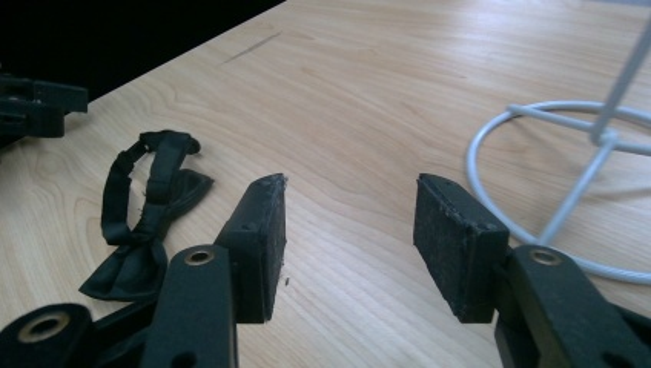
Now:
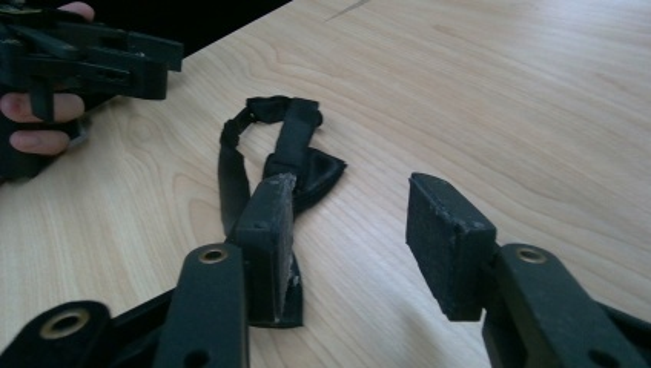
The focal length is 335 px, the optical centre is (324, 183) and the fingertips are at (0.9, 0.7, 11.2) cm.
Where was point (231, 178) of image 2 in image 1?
[117, 197]
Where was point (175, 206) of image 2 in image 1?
[75, 224]
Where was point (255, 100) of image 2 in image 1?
[147, 134]
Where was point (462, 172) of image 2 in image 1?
[298, 179]
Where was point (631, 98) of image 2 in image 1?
[418, 119]
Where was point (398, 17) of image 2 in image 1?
[276, 61]
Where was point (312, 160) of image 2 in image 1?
[186, 178]
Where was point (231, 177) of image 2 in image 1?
[117, 196]
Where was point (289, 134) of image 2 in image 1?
[161, 160]
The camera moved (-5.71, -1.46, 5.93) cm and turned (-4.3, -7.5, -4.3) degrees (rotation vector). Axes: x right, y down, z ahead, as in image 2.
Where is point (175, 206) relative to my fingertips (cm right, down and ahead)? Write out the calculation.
Same point in image 1: (75, 224)
Lens distortion: small, but the point shifts too little to triangulate reliably
Estimated depth ≈ 19.3 cm
Right of the camera = (x − centre x) × depth / focal length = (175 − 324) × 19.3 / 335 = -8.6 cm
Down from the camera = (y − centre y) × depth / focal length = (206 − 183) × 19.3 / 335 = 1.3 cm
Offset = (right, down, depth) − fingertips = (-8.6, 1.3, 19.3) − (0.9, 0.7, 11.2) = (-9.5, 0.6, 8.1) cm
Between the fingers? no
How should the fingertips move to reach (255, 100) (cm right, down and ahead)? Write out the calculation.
Same point in image 1: (147, 134)
Lens distortion: small
Corrected for the turn = (147, 134) rotated by (4.3, 7.5, 4.3) degrees = (202, 100)
Disparity in x = 202 − 255 = -53 px
Pixels from centre = 202 − 324 = -122 px
Depth = (focal length × move right − pixels from centre × move ahead) / disparity = (335 × (-5.71) − (-122) × 5.93) / (-53) = (-1912.85 − (-723.46)) / (-53) = -1189.39 / (-53) = 22.4 cm
Right of the camera = (x − centre x) × depth / focal length = (255 − 324) × 22.4 / 335 = -4.6 cm
Down from the camera = (y − centre y) × depth / focal length = (100 − 183) × 22.4 / 335 = -5.5 cm
Offset = (right, down, depth) − fingertips = (-4.6, -5.5, 22.4) − (0.9, 0.7, 11.2) = (-5.5, -6.2, 11.2) cm
Between the fingers? no
